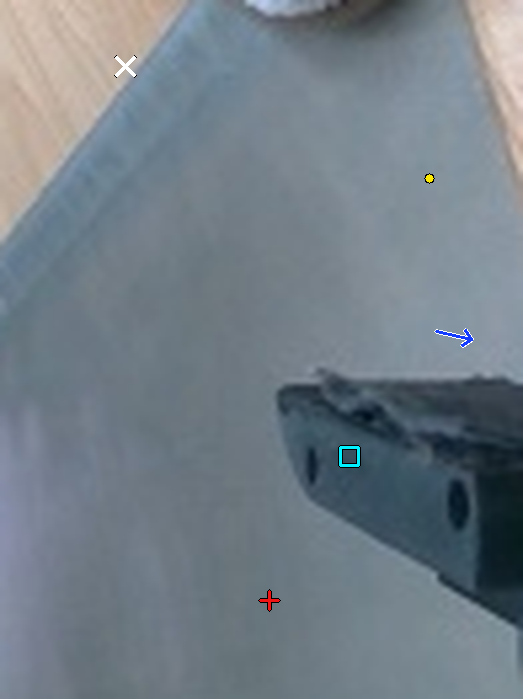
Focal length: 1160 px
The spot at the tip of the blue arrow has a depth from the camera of 23.7 centimetres.
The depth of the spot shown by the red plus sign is 31.1 centimetres.
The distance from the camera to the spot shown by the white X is 37.6 centimetres.
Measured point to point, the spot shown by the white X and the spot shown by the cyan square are 30.7 centimetres apart.
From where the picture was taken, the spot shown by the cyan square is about 9.0 centimetres away.
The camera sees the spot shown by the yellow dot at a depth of 24.6 centimetres.
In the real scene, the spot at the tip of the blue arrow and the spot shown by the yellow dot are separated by 3.6 centimetres, point to point.
